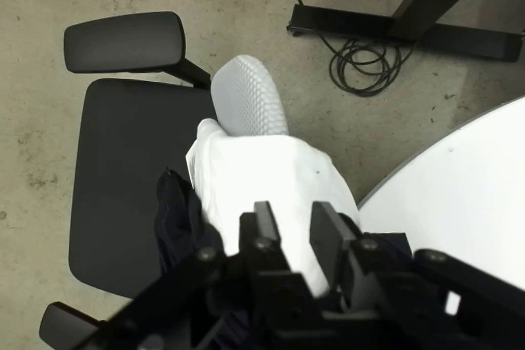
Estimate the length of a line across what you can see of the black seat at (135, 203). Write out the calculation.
True size ≈ 48.2 cm
Opposite edges: (123, 295), (153, 82)
Size in the image = √((153 - 123)² + (295 - 82)²) = 215 px
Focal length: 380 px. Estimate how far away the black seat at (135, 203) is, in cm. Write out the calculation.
Distance = focal length · true size / size in the image = 380 · 48.2 / 215 = 85.2 cm
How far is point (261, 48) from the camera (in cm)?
124.7
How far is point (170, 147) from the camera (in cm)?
81.2
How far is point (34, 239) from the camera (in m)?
1.422
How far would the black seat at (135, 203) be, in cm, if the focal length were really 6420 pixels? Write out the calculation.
Distance = focal length · true size / size in the image = 6420 · 48.2 / 215 = 1439.3 cm
